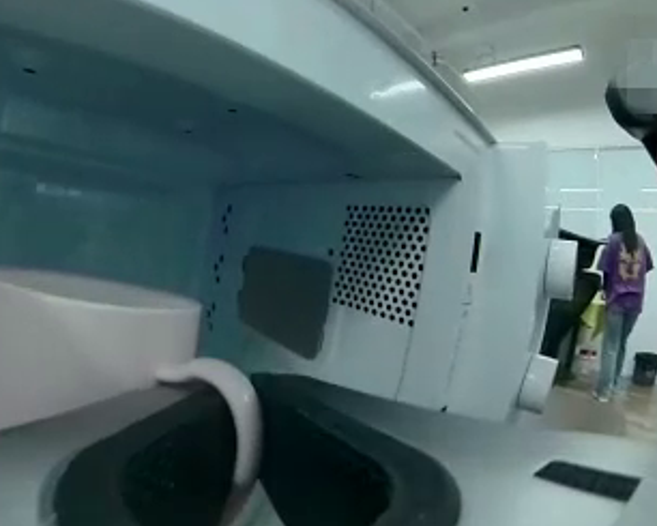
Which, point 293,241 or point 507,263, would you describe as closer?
point 507,263

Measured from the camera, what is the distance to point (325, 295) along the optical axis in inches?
8.34

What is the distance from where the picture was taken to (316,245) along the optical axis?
222mm

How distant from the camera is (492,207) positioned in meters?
0.180

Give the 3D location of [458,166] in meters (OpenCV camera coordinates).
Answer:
(0.067, -0.047, 0.160)

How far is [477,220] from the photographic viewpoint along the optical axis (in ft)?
0.572

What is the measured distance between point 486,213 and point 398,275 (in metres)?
0.060

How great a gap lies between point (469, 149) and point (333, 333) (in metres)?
0.132

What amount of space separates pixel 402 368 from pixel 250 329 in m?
0.131

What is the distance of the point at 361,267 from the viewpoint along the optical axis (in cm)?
19.6

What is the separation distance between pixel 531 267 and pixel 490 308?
0.032 metres

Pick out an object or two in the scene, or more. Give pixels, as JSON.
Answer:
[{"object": "white cup", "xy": [74, 348]}]

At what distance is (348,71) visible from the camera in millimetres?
100

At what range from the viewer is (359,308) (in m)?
0.196

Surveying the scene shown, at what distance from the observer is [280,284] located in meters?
0.243

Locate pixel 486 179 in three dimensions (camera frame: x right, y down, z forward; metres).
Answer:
(0.089, -0.044, 0.176)

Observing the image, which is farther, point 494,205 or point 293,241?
point 293,241
